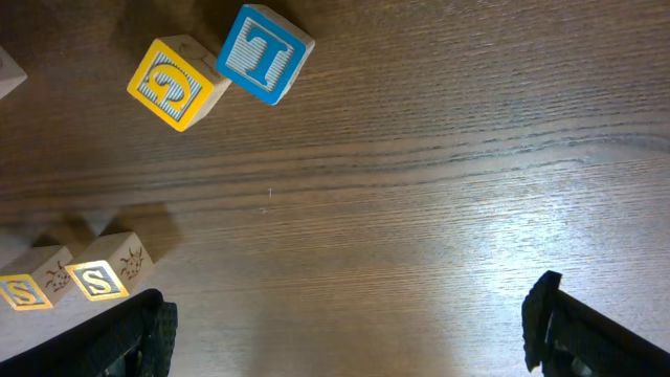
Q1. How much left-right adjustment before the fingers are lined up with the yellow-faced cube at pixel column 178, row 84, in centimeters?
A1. 7.0 cm left

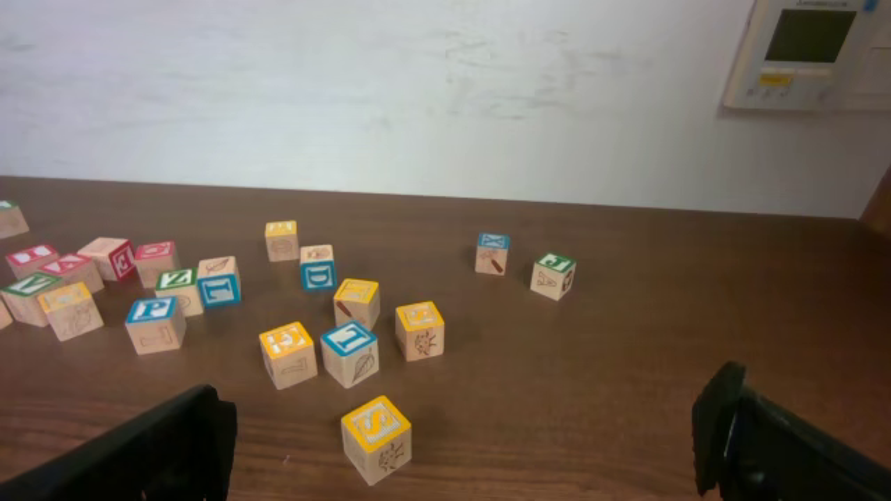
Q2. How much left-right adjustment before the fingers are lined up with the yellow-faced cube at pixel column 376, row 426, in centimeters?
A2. 3.8 cm left

